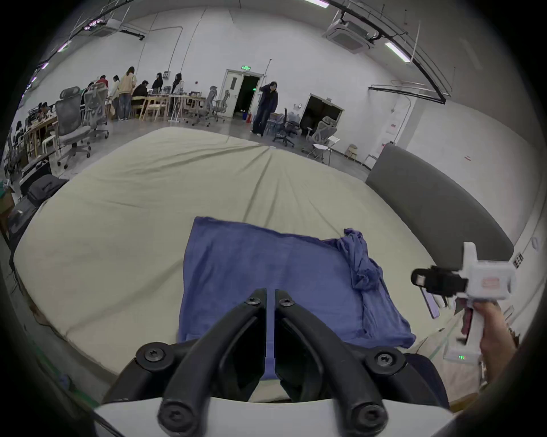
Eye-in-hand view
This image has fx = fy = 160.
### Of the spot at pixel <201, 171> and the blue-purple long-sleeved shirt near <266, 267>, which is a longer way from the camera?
The spot at pixel <201, 171>

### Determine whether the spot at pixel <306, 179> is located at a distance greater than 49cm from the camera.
Yep

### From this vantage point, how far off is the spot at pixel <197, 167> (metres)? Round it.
About 0.61m

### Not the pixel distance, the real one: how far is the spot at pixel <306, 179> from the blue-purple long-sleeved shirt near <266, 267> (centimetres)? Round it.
About 65cm

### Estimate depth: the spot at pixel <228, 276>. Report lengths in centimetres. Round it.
About 31cm

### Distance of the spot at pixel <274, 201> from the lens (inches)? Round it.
About 23in

